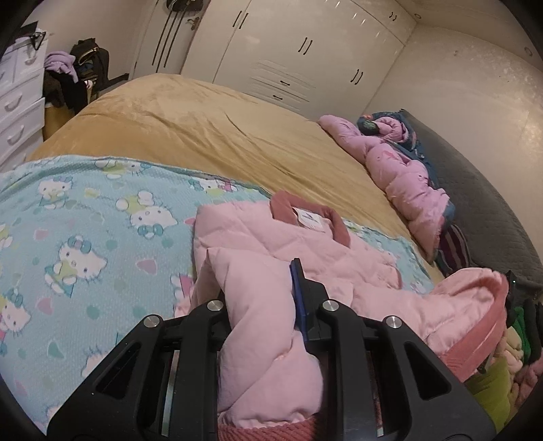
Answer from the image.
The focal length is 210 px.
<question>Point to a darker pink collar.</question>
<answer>column 340, row 229</answer>
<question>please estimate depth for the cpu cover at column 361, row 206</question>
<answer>Cpu cover not found.</answer>
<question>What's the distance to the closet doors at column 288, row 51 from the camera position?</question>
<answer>Roughly 180.4 cm.</answer>
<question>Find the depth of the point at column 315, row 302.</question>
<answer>Roughly 8.7 cm.</answer>
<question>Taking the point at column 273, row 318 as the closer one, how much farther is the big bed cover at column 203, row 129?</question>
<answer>Roughly 60.1 cm.</answer>
